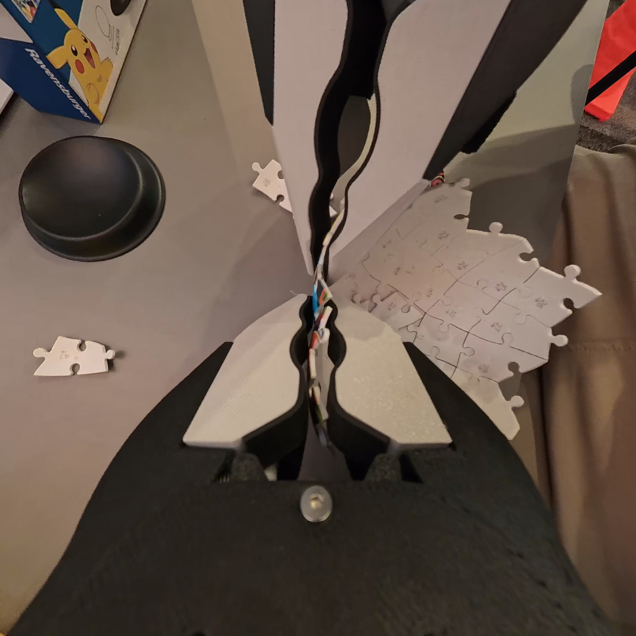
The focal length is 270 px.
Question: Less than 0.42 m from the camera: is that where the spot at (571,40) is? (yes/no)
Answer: Yes.

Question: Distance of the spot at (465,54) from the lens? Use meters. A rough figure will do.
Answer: 0.07 m.

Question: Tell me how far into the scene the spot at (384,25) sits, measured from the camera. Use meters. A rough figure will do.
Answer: 0.09 m.

